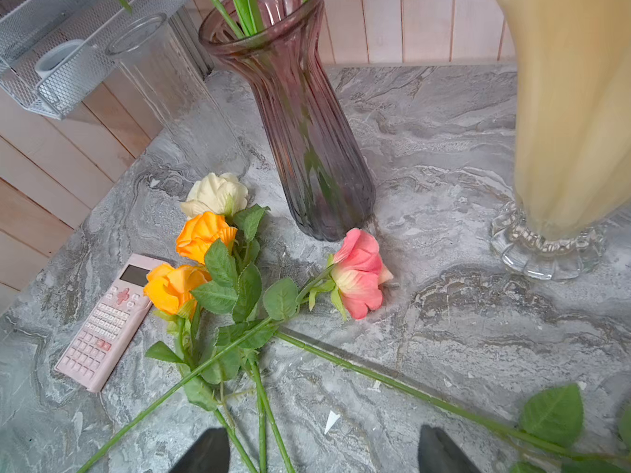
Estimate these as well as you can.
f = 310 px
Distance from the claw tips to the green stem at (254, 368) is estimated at 230 millimeters.
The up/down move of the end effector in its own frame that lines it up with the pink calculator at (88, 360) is 176 millimeters down.
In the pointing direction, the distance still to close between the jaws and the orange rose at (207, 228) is 284 millimeters.
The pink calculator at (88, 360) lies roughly 403 millimeters from the fingertips.
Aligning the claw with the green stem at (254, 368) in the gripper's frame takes 72 millimeters to the left and 136 millimeters down.
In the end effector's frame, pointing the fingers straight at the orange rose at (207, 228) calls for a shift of 141 millimeters to the left and 41 millimeters down.
